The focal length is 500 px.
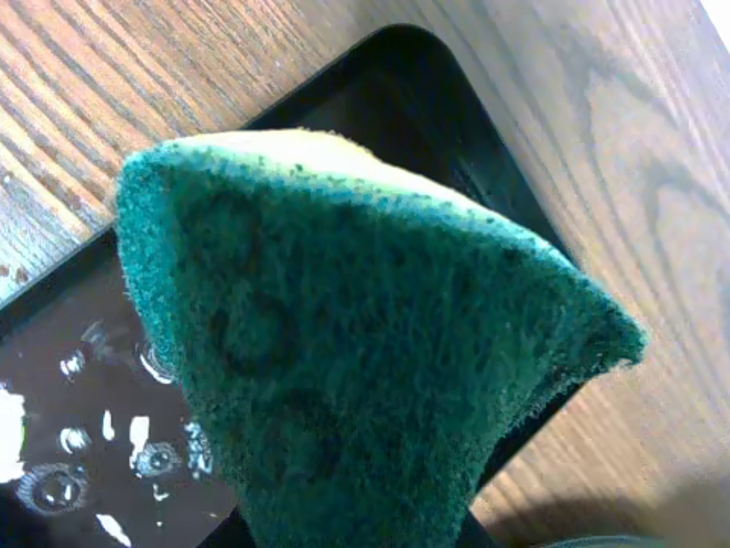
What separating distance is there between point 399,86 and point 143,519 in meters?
0.230

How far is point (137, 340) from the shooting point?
0.682 ft

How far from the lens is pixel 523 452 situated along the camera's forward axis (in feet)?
0.939

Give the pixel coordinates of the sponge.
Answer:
(349, 318)

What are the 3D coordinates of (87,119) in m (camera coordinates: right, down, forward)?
(-0.113, -0.063, 0.197)

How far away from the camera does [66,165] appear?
19.5cm

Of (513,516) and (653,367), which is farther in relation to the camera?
(653,367)

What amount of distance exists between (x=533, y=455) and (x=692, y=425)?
13.1 centimetres

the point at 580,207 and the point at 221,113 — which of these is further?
the point at 580,207

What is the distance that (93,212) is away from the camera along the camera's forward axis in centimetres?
20.0

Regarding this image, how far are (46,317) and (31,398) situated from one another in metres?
0.033

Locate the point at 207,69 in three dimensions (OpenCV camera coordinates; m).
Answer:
(-0.068, -0.089, 0.212)

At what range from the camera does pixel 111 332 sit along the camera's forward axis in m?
0.204

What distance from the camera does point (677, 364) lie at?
1.067 feet

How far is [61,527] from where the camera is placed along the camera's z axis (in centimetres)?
20.3

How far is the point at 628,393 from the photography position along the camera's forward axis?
1.025ft

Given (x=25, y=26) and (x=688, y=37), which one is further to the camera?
(x=688, y=37)

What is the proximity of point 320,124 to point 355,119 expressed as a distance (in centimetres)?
1.7
